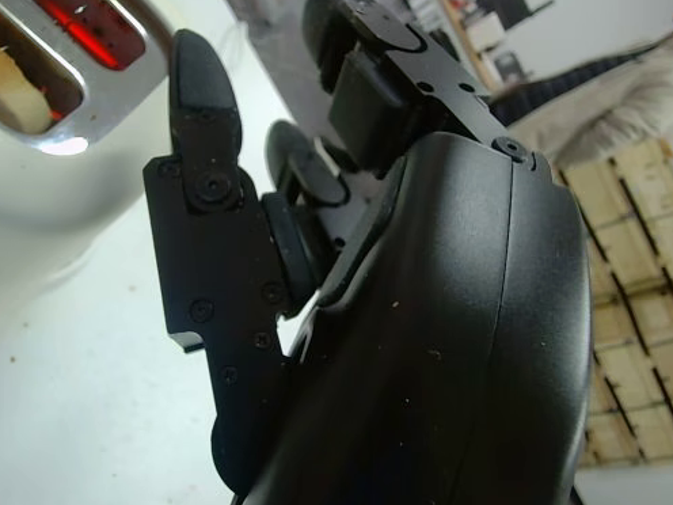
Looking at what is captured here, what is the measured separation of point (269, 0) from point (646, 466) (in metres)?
3.622

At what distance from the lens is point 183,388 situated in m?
0.280

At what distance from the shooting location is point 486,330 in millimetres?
66

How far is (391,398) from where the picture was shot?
0.061m

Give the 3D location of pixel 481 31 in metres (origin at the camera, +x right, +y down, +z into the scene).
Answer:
(0.958, -1.466, 2.714)

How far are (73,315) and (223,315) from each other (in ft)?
0.697

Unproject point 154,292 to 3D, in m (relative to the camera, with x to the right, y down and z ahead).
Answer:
(-0.129, 0.029, 0.281)

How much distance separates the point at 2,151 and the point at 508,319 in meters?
0.115

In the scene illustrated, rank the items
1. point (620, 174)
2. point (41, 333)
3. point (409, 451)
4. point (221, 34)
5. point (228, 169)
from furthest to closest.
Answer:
point (620, 174), point (221, 34), point (41, 333), point (228, 169), point (409, 451)

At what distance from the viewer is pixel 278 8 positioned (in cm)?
219.6

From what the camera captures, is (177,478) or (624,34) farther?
(624,34)

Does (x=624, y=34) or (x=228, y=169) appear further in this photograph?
(x=624, y=34)

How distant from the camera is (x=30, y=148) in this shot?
94 mm

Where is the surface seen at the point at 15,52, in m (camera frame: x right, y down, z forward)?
(-0.092, -0.057, 0.105)

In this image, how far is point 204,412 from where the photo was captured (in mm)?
287

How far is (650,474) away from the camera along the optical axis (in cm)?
274.1

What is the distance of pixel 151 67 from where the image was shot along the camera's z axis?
133 millimetres

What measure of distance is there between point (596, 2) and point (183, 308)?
3.422 metres

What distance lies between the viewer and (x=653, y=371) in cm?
263.8

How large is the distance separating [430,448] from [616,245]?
9.890 feet

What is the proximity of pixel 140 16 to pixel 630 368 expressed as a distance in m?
3.236

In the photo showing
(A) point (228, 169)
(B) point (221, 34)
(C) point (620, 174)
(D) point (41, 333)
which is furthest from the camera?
(C) point (620, 174)
